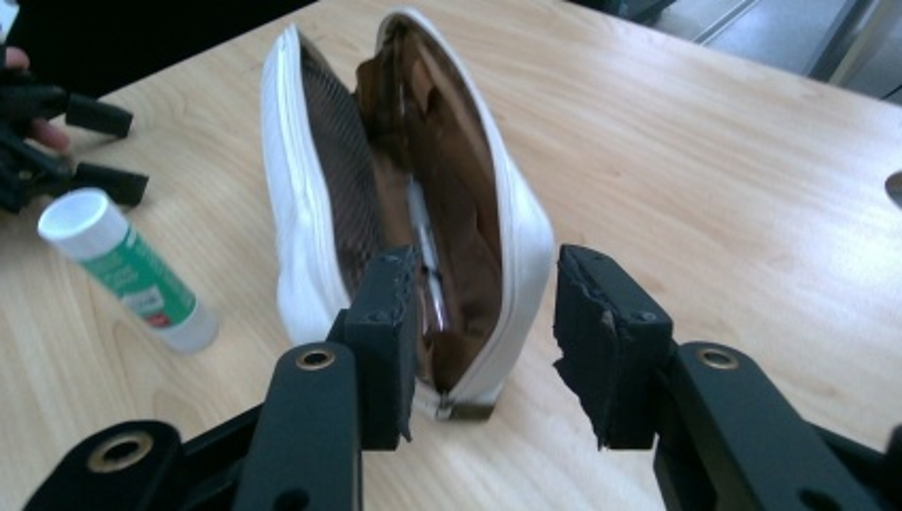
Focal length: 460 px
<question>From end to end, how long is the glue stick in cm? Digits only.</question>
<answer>9.6</answer>
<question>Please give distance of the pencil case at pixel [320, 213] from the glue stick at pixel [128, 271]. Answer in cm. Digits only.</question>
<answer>10.0</answer>
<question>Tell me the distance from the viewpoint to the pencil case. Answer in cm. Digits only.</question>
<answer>16.0</answer>
